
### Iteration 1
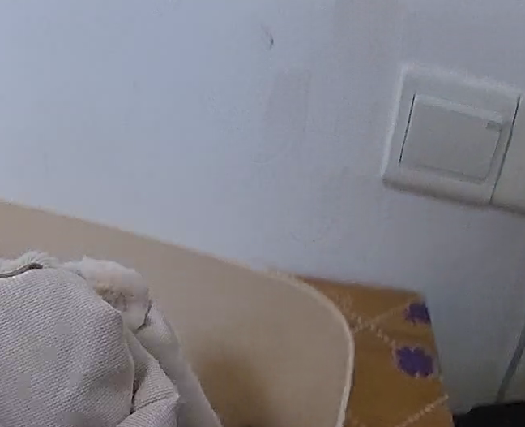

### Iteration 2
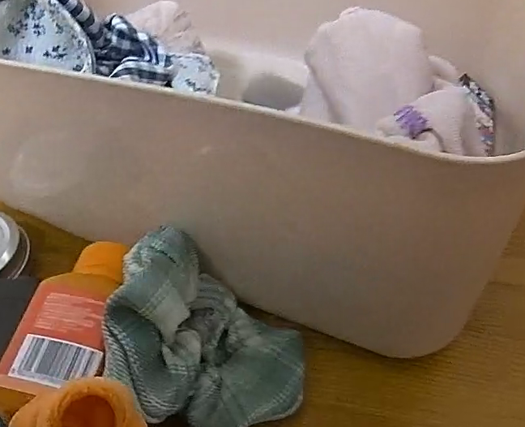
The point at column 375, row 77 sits 22 centimetres from the camera.
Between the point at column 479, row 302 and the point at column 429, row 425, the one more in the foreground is the point at column 429, row 425.
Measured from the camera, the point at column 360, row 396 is 23 centimetres away.
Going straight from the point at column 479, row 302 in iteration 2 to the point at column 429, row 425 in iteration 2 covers 7 centimetres.
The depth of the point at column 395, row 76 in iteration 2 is 22 centimetres.
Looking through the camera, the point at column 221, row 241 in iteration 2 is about 23 centimetres away.
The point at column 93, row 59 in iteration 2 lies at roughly 21 centimetres from the camera.
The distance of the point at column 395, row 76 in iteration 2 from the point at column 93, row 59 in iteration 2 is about 11 centimetres.
